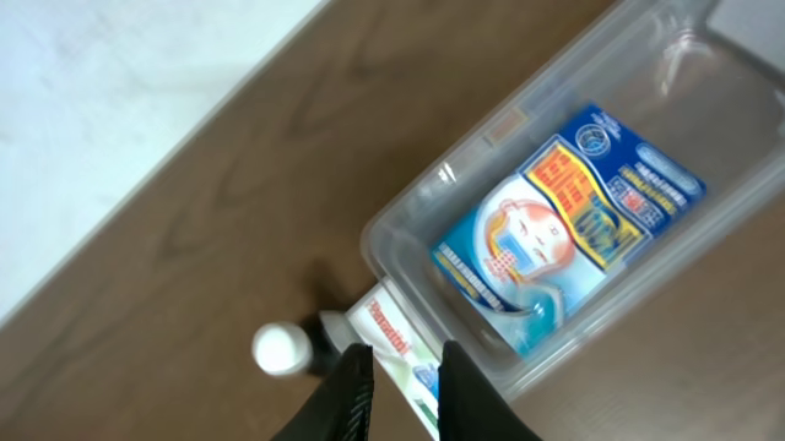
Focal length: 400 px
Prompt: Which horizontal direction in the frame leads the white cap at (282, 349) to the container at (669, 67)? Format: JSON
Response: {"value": "right"}

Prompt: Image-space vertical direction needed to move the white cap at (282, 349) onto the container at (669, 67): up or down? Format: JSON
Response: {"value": "up"}

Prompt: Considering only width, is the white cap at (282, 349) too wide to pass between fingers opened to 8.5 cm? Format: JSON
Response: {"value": false}

